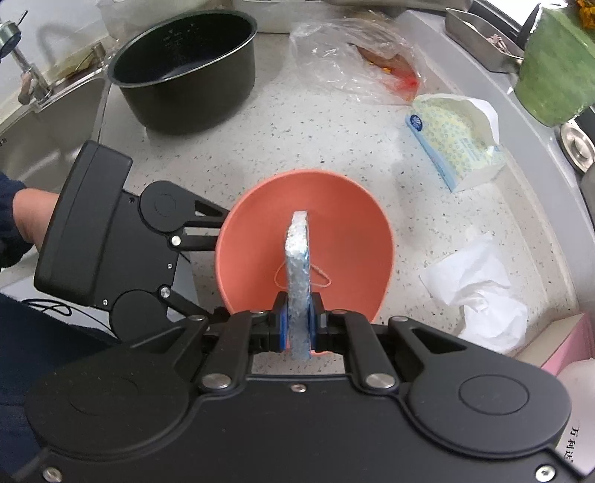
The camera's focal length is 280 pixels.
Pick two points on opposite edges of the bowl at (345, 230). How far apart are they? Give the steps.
True size ≈ 13.5 cm
Edges: (217, 238), (395, 248)
Apparent size = √((395 − 217)² + (248 − 238)²) = 178 px
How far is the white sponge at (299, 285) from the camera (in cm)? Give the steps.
True size ≈ 1.0 cm
Edges: (287, 286), (310, 285)
Apparent size = √((310 − 287)² + (286 − 285)²) = 23 px
Distance = focal length × true size / apparent size = 280 × 1.0 / 23 = 12.2 cm
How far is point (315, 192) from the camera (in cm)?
22.6
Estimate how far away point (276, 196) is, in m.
0.218
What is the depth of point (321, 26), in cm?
33.0
